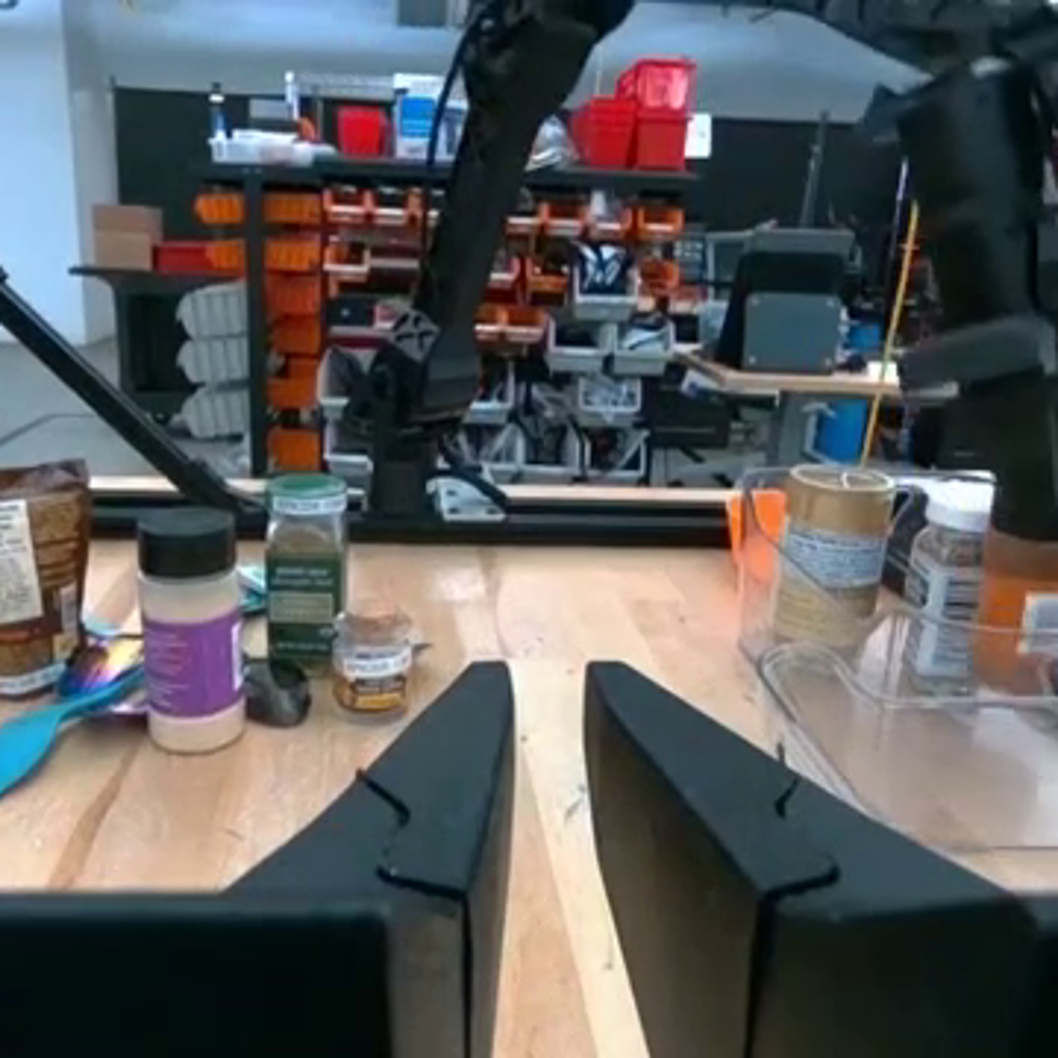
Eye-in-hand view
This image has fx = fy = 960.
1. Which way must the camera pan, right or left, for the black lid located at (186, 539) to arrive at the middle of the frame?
left
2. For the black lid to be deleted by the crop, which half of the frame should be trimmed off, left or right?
left
